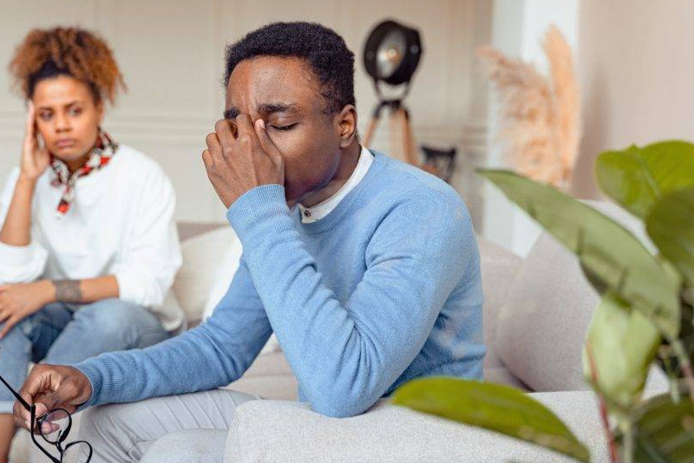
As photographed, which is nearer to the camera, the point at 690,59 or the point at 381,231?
the point at 381,231

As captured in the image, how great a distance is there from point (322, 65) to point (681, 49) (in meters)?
1.61

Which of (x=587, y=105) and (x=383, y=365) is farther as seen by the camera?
(x=587, y=105)

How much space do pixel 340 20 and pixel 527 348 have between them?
15.9 feet

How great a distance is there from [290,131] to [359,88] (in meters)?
5.04

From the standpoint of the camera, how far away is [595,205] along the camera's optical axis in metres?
1.95

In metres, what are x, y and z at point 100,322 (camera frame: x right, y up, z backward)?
(-0.55, -0.20, -2.25)

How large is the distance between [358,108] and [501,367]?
4.24 metres

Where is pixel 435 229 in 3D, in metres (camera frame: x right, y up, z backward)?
(0.11, 0.00, -1.30)

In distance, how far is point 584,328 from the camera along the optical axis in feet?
5.75

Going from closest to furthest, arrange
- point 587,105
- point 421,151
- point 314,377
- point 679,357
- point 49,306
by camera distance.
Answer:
1. point 679,357
2. point 314,377
3. point 49,306
4. point 587,105
5. point 421,151

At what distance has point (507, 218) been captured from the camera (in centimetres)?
409

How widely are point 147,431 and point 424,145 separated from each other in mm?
4918

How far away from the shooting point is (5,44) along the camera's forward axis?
20.9ft

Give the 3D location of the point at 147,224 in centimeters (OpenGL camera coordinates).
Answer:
(-49, 2, -249)

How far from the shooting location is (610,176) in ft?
2.35

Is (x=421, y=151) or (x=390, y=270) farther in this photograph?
(x=421, y=151)

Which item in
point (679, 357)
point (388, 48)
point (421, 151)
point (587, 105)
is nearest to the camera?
point (679, 357)

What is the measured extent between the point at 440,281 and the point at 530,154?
214 cm

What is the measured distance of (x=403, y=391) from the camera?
66 centimetres

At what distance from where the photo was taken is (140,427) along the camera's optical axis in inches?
57.5

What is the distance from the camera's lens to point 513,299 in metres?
2.09

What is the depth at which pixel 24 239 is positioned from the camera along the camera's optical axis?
245 cm
